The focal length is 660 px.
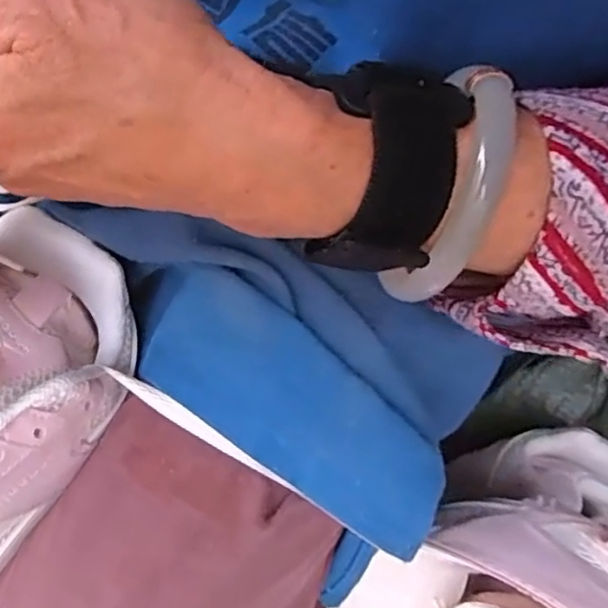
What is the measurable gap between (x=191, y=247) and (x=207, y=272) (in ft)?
0.041

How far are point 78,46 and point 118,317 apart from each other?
0.148 metres

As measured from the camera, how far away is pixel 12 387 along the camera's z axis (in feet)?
0.759

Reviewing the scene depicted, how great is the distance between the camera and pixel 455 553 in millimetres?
288

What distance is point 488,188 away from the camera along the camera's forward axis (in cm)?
17.6

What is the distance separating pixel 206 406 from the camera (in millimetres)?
256

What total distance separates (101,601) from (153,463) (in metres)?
0.052

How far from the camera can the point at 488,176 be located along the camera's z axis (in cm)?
17.6

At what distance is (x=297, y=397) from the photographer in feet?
0.842

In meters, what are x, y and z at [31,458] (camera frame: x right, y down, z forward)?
(-0.102, 0.057, 0.227)

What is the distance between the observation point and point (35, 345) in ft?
0.789

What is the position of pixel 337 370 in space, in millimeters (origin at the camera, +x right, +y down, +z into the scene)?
(9, 26, 261)

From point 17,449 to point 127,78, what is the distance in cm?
14.0

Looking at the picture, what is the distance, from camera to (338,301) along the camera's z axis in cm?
27.8

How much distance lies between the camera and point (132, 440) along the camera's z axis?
25.1 cm

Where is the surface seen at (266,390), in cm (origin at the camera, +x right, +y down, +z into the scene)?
(-1.7, 3.4, 25.8)
